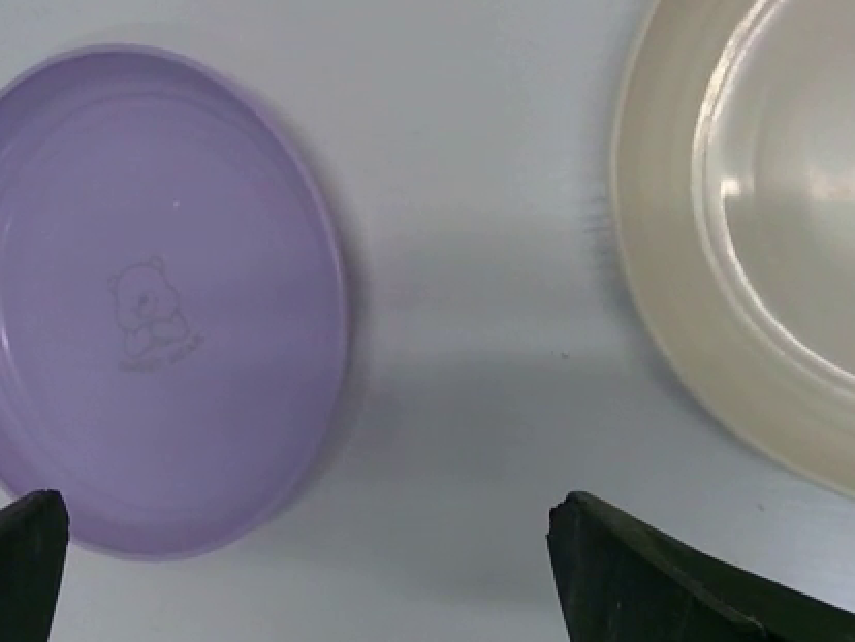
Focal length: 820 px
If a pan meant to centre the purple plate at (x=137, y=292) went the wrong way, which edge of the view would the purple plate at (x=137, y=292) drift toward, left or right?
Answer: left
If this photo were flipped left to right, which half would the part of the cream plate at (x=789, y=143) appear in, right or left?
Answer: left
